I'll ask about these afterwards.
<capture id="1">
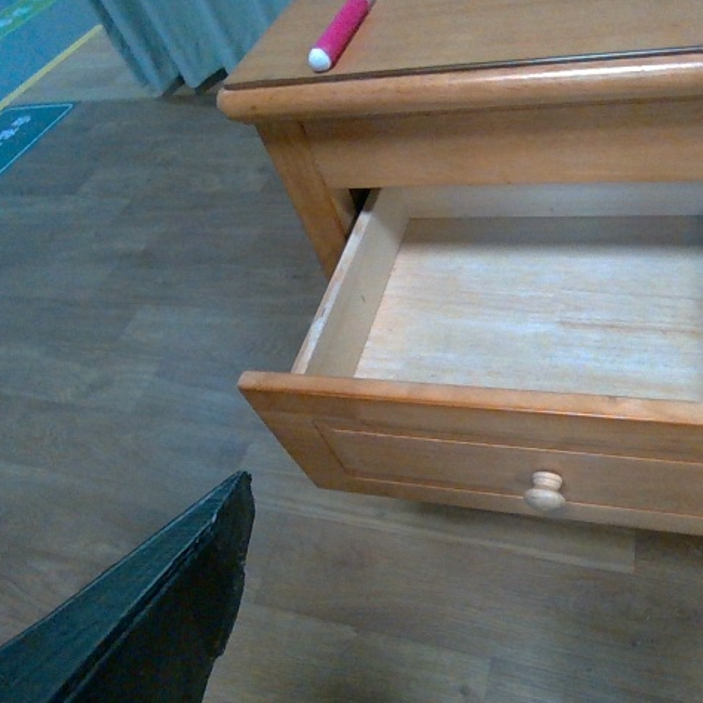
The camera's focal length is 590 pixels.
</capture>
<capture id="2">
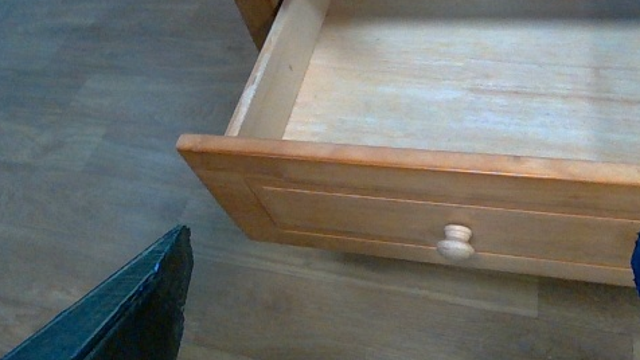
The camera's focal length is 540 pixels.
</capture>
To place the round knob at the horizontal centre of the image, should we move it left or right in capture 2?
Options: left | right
left

